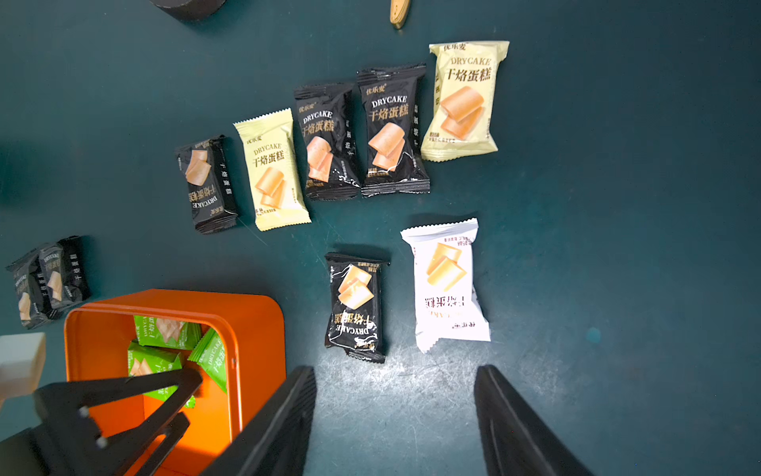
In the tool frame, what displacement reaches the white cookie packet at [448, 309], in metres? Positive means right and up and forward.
(+0.048, -0.047, +0.092)
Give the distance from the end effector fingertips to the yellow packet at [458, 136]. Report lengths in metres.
0.160
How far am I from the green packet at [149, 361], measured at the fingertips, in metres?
0.304
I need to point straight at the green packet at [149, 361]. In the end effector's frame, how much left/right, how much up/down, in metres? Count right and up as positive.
(-0.240, -0.140)
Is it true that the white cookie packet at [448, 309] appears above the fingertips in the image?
yes
